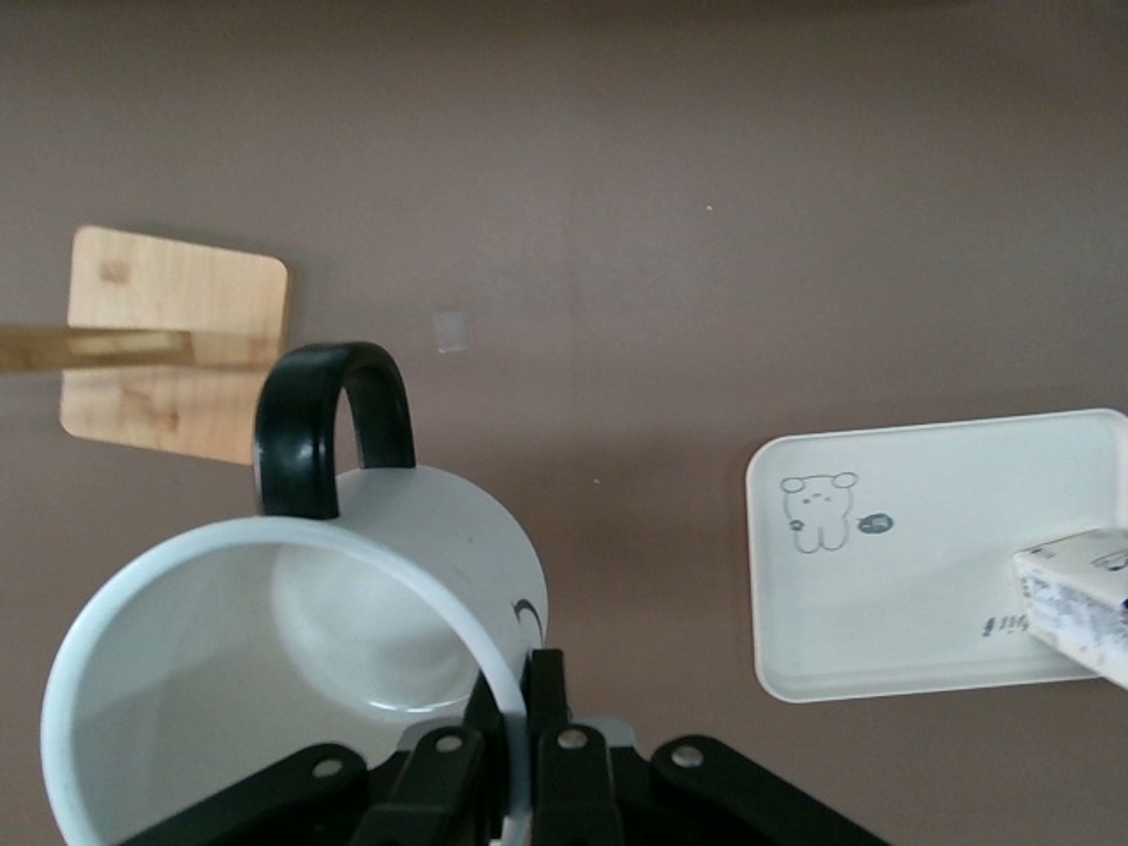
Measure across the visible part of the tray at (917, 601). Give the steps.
Physical size ≈ 22.0 cm
Edge pixels: (931, 425), (953, 690)
Apparent size = sqrt((953 - 931)^2 + (690 - 425)^2) = 266 px
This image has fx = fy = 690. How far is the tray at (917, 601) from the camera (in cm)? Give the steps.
Depth = focal length * physical size / apparent size = 690 * 22.0 / 266 = 57.1 cm
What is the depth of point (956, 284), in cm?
51.5
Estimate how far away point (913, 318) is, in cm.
51.8
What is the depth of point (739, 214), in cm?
51.0
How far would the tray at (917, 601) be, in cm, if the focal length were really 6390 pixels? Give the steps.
Depth = focal length * physical size / apparent size = 6390 * 22.0 / 266 = 528.5 cm
